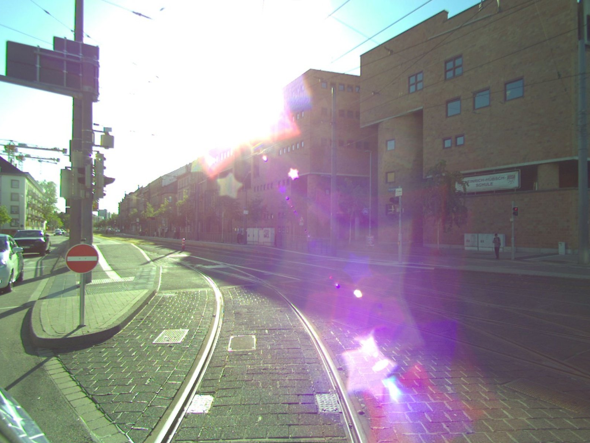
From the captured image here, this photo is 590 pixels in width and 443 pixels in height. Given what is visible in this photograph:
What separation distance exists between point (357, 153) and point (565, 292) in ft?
132

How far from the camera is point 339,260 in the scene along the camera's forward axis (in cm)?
1815

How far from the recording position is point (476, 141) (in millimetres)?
30574

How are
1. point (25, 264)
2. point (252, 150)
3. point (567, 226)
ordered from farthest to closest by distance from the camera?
point (252, 150)
point (567, 226)
point (25, 264)

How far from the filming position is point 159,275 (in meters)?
11.7

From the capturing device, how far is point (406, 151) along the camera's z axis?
37.4m

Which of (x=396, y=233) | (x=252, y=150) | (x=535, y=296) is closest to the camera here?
(x=535, y=296)

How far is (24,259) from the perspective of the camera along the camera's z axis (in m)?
11.8

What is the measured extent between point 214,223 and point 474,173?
4894cm

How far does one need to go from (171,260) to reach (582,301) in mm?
16232

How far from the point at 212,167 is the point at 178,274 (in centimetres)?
6932

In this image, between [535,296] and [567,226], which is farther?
[567,226]

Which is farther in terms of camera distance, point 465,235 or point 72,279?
point 465,235

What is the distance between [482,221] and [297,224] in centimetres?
2485

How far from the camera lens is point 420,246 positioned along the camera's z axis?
3516cm

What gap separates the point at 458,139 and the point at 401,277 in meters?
26.0

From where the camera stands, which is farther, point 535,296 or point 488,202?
point 488,202

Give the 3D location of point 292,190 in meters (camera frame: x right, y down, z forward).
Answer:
(-0.25, -4.05, 49.68)

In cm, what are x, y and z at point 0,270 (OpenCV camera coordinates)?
(-740, 119, 935)

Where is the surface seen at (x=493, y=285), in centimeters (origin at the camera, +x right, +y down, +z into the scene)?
(535, 167, 989)

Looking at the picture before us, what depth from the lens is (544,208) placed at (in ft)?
86.6

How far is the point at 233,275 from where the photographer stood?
12.1 meters

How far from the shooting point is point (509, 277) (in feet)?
38.7
